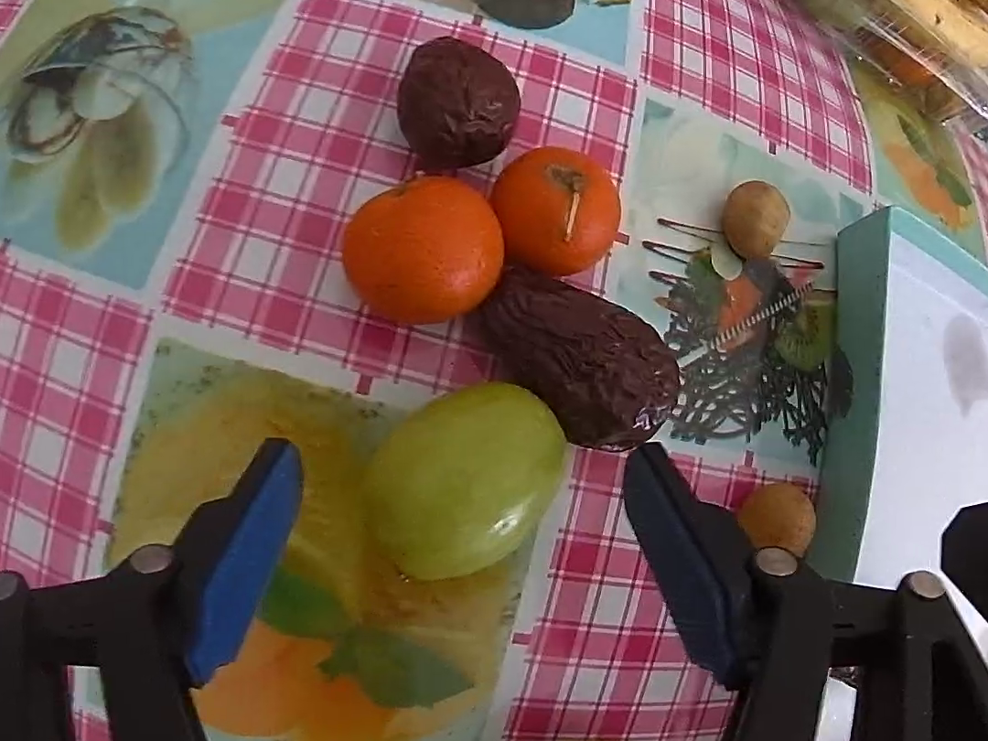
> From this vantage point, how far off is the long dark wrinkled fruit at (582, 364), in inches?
About 5.0 in
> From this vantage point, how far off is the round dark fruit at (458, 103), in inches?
About 5.5 in
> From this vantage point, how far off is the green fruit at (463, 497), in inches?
About 4.3 in
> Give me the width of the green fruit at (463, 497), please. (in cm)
About 4.9 cm
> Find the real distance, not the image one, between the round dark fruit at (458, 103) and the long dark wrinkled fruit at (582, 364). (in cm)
About 7.3 cm
